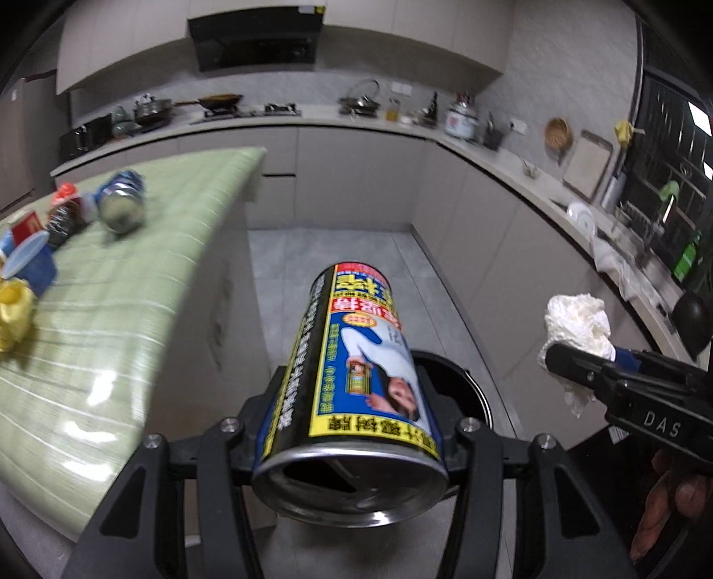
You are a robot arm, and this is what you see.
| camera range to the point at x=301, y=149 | 5 ft |
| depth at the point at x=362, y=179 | 5 ft |
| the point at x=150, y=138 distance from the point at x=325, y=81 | 4 ft |
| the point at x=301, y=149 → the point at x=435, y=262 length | 3 ft |
